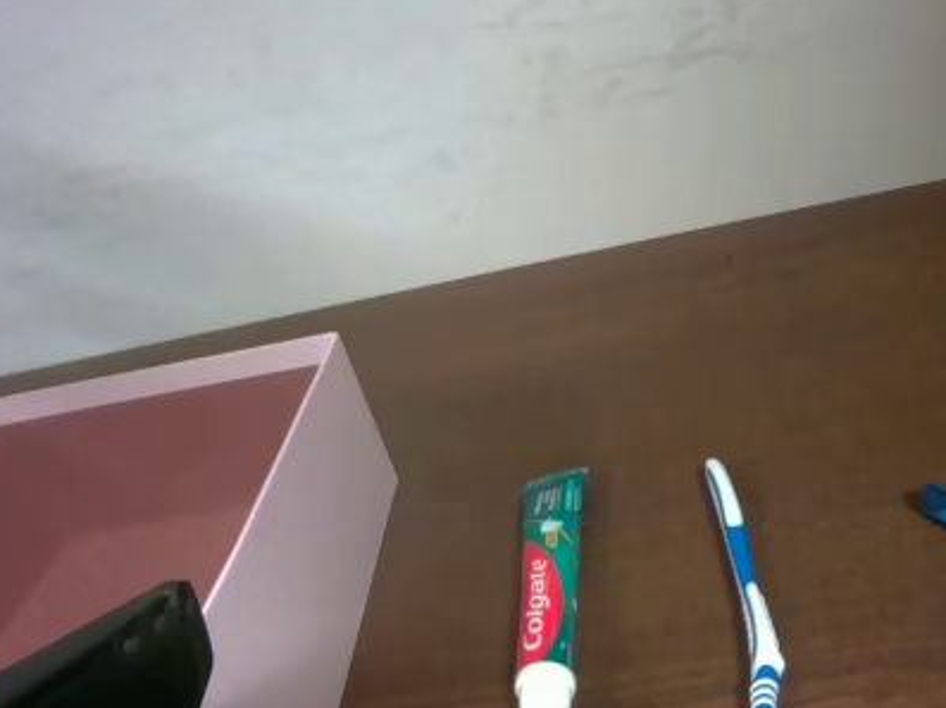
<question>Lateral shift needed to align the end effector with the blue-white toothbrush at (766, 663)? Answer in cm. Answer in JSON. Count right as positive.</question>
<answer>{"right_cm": 6.3}</answer>
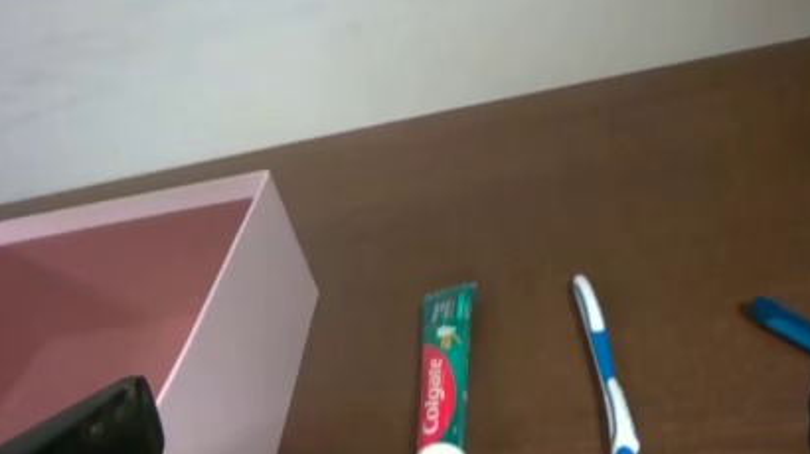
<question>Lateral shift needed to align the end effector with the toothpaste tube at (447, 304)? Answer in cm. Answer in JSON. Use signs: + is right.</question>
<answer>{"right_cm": -1.2}</answer>
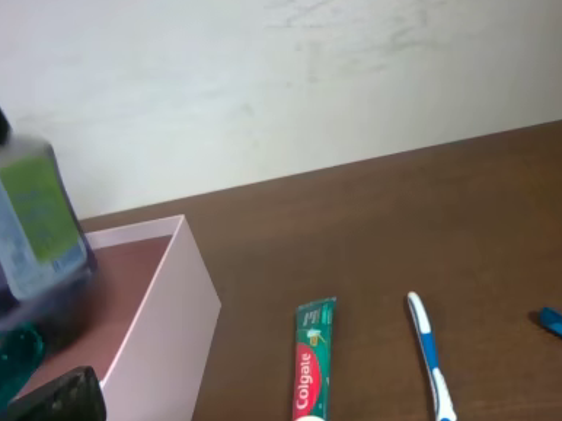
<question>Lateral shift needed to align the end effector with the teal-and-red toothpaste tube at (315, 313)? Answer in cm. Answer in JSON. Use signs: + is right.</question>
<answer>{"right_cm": -1.2}</answer>
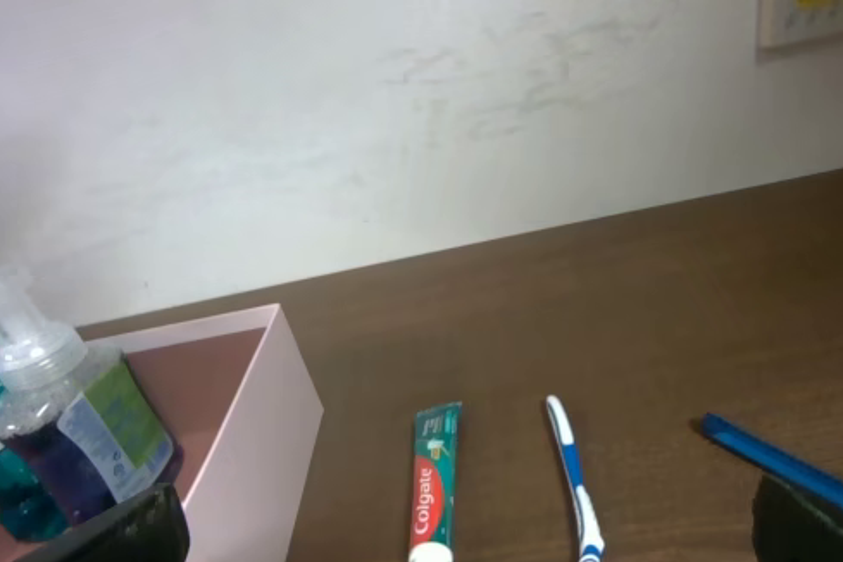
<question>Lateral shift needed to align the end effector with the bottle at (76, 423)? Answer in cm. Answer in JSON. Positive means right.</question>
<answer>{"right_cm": -21.0}</answer>
